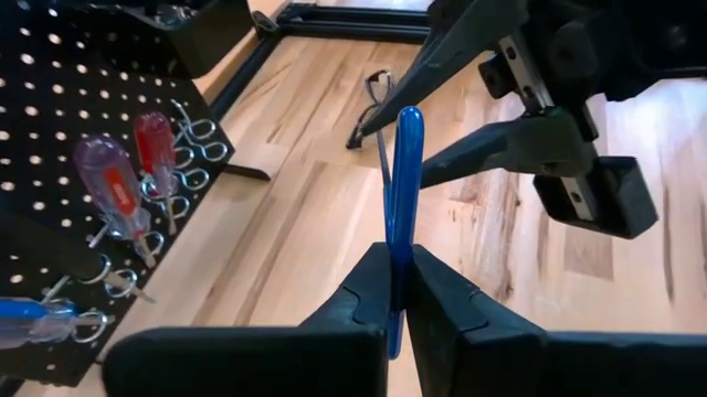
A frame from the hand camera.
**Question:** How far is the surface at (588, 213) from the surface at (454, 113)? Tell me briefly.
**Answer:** Looks like 346 mm.

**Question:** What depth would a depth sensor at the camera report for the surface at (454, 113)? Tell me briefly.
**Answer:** Roughly 501 mm.

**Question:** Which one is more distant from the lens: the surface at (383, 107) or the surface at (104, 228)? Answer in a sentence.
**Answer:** The surface at (104, 228) is the more distant one.

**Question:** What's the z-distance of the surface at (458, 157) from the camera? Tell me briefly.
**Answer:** Looks like 163 mm.

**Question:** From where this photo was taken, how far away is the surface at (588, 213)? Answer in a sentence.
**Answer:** The camera is 181 mm from the surface at (588, 213).

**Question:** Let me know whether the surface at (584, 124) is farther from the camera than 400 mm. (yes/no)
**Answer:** no

